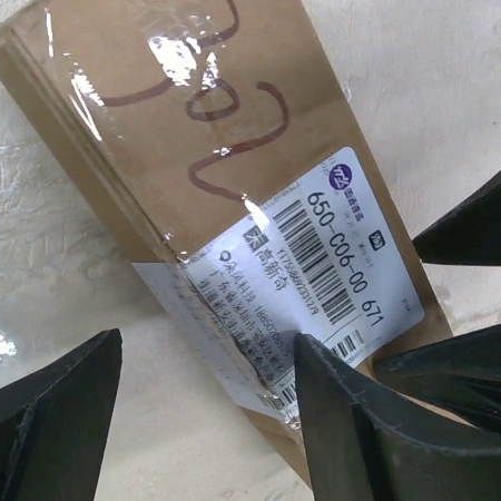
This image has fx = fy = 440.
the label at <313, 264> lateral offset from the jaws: right: 36 millimeters
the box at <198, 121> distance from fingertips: 71 millimeters
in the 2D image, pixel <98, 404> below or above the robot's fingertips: below
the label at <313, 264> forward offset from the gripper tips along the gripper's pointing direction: 16 millimeters
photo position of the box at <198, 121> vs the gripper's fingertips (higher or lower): higher
